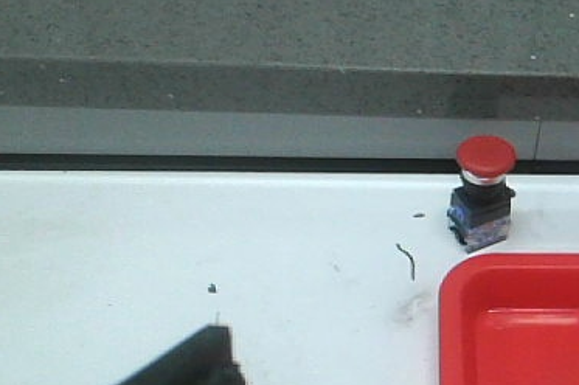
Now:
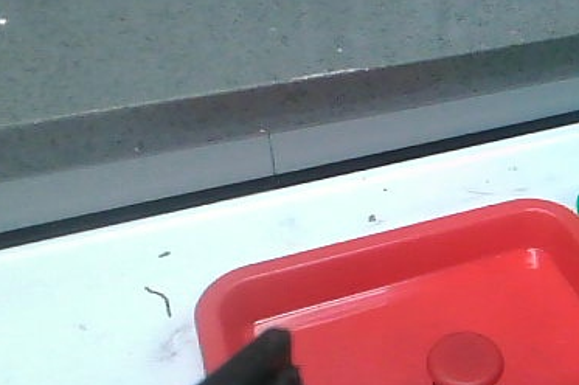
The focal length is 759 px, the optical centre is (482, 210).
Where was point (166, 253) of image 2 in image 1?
[421, 215]
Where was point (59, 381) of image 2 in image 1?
[309, 314]
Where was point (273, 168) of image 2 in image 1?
[535, 153]
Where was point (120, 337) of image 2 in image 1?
[367, 288]
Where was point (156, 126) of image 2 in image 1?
[442, 93]
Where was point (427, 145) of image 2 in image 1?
out of view
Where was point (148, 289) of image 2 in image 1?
[399, 247]
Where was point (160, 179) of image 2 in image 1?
[431, 142]
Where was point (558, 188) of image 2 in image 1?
out of view
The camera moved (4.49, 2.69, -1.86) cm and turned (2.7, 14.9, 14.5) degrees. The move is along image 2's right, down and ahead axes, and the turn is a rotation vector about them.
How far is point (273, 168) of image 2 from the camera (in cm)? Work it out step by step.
In image 1: (535, 153)
Lens distortion: small
Corrected for the turn = (535, 153) rotated by (-2.7, -14.9, -14.5) degrees = (326, 202)
Parallax in x = 326 - 273 = 53 px
Pixels from centre = 326 - 482 = -156 px
Depth = (focal length · move right - pixels from centre · move ahead) / parallax = (759 · 4.49 - (-156) · (-1.86)) / 53 = (3407.91 - 290.16) / 53 = 3117.75 / 53 = 58.8 cm
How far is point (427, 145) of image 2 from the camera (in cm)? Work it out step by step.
In image 1: out of view, so can't triangulate
Depth ≈ 64.1 cm
